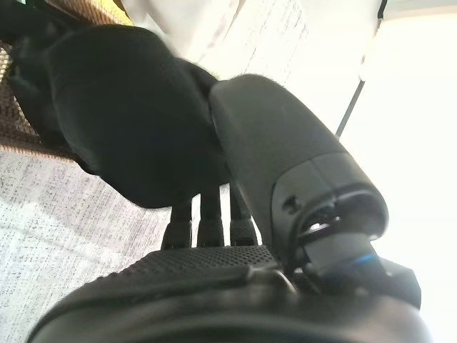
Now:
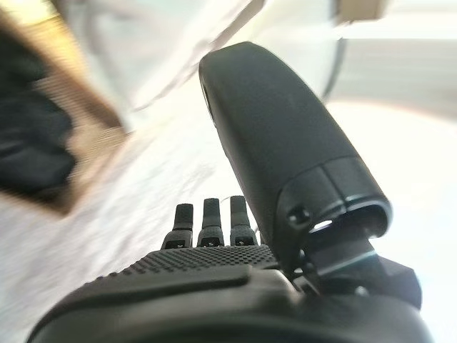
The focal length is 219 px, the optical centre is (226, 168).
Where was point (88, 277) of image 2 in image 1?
hidden
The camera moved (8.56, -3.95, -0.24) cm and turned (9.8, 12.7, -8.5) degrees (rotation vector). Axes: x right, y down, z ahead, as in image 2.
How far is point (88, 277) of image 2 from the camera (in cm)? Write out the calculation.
Match in image 1: hidden, so can't triangulate
Estimated depth: about 117.7 cm
